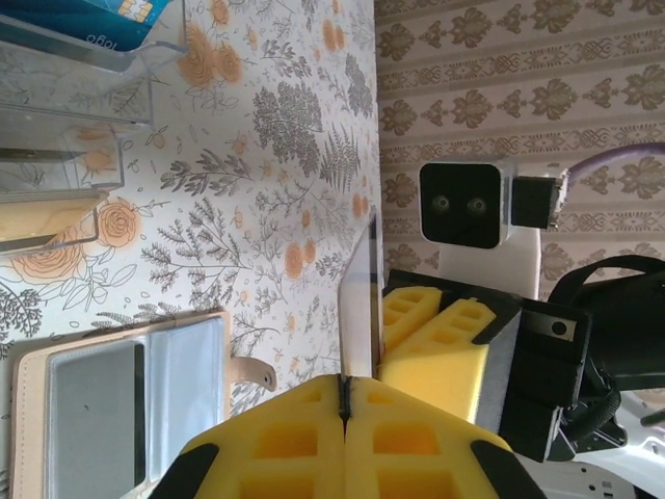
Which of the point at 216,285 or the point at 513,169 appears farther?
the point at 216,285

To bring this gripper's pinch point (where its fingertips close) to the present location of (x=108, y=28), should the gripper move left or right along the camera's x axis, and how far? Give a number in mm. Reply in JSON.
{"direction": "left", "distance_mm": 83}

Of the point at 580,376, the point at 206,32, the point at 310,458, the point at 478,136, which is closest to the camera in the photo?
the point at 310,458

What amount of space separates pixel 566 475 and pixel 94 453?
45.2 centimetres

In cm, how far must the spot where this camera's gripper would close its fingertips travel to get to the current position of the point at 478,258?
13.1

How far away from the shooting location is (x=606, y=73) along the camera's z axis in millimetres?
647

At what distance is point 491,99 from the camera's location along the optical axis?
717 millimetres

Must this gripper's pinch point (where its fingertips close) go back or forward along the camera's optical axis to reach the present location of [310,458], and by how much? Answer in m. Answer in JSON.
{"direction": "back", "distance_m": 0.035}

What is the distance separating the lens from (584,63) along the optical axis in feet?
2.155

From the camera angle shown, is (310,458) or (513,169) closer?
(310,458)

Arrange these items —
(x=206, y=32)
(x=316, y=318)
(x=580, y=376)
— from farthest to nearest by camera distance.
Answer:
(x=316, y=318)
(x=206, y=32)
(x=580, y=376)

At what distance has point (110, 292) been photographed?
0.234m

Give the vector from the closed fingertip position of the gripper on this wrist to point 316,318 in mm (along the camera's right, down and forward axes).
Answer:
(-26, 49, 400)

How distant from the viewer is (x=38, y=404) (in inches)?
7.58

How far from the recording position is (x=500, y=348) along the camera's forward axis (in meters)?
0.149

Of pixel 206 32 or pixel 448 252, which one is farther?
pixel 206 32

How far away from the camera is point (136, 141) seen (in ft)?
0.824

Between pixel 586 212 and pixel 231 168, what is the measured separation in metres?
0.620

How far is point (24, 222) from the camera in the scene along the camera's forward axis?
0.160m

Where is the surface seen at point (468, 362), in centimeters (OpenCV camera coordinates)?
(4.4, 3.7, 13.5)

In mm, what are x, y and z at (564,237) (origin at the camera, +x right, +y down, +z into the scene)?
(399, -22, 702)

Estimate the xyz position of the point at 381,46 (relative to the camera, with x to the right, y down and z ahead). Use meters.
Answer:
(0.089, -0.396, 0.782)

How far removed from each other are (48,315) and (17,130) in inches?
4.04

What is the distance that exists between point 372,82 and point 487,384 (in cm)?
65.2

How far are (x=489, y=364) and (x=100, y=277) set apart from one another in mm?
209

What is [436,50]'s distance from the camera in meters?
0.744

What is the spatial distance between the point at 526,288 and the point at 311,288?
313 millimetres
